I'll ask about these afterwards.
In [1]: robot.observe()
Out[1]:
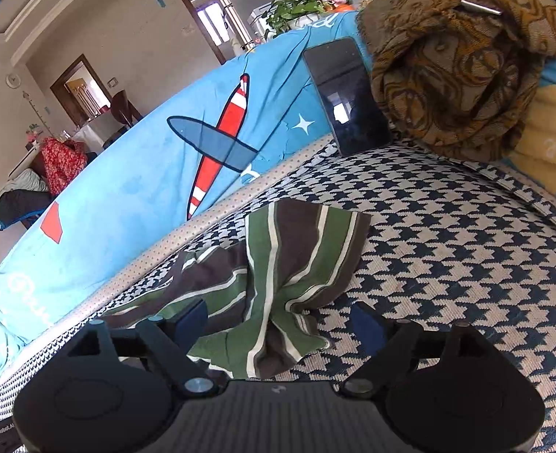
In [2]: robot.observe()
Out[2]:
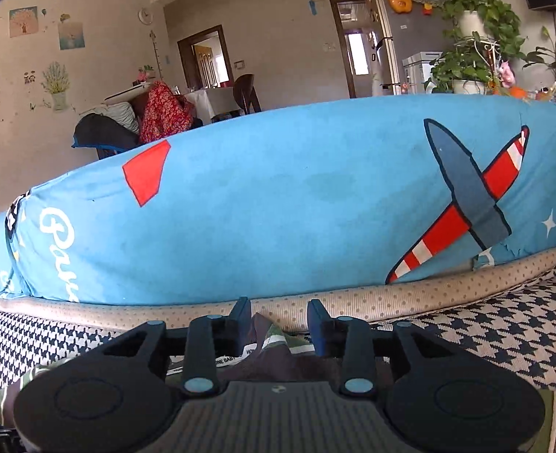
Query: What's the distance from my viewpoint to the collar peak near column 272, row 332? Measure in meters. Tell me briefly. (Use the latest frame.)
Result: Looks like 0.193 meters.
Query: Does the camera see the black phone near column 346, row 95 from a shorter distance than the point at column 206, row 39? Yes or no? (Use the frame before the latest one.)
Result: Yes.
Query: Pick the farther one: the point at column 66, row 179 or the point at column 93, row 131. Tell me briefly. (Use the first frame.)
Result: Farther: the point at column 93, row 131
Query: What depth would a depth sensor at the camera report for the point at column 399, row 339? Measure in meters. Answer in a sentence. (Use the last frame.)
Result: It's roughly 0.074 meters from the lens.
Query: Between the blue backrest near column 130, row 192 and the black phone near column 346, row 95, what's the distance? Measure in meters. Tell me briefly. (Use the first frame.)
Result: Roughly 0.324 meters.
